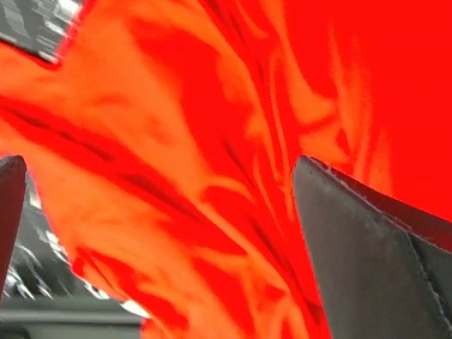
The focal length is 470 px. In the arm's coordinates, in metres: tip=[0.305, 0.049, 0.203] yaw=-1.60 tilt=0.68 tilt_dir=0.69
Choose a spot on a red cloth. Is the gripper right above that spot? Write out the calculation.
Red cloth: pixel (247, 38)
Going straight down, the gripper lands at: (297, 40)
Gap right in the image ≈ -0.032 m
Gap up in the image ≈ -0.002 m
Image right, in the arm's axes = (cos(yaw), sin(yaw)) = (cos(-1.60), sin(-1.60)) = (-0.029, -1.000)
Image up, in the arm's axes = (-sin(yaw), cos(yaw)) = (1.000, -0.029)
Move = gap right × image right + gap up × image up = -0.032 × (-0.029, -1.000) + (-0.002) × (1.000, -0.029) = (-0.001, 0.032) m
Target = tip + move = (0.305, 0.049) + (-0.001, 0.032) = (0.304, 0.081) m
Distance to move = √((-0.001)² + 0.032²) = 0.032 m
Lined up (within 0.02 m)? 0.032 ≥ 0.02, so no
